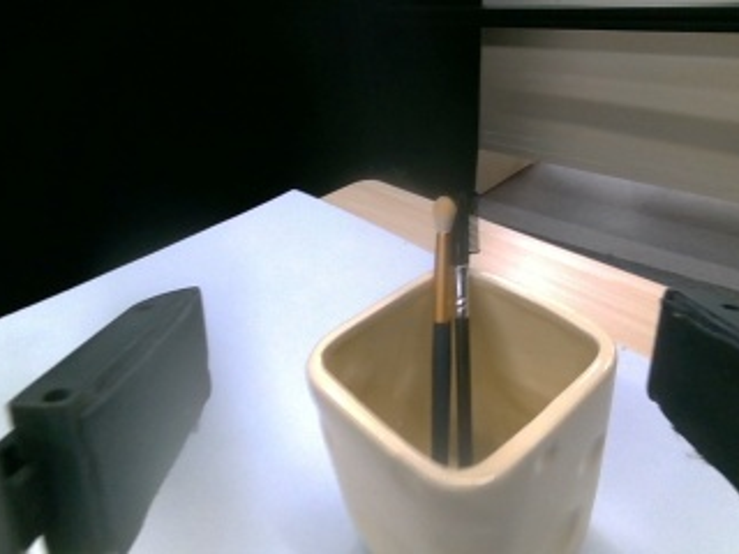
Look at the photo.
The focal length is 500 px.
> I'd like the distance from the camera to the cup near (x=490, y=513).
0.135 m
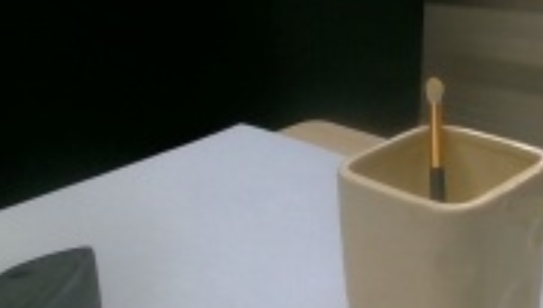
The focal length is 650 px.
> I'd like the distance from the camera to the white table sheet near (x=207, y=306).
0.410 m
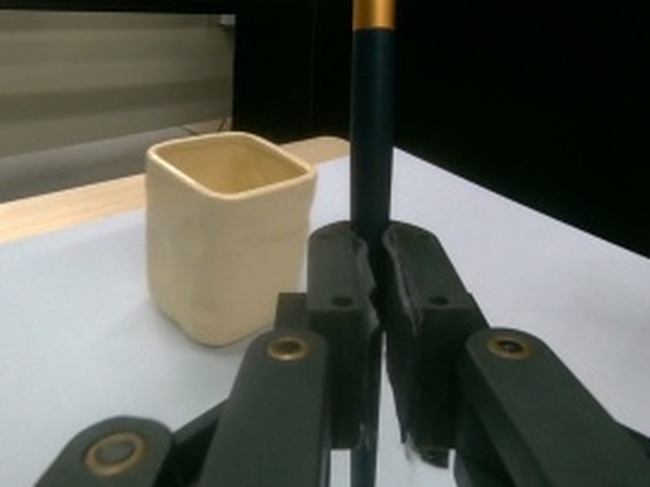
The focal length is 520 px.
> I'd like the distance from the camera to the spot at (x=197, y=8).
1.226 m
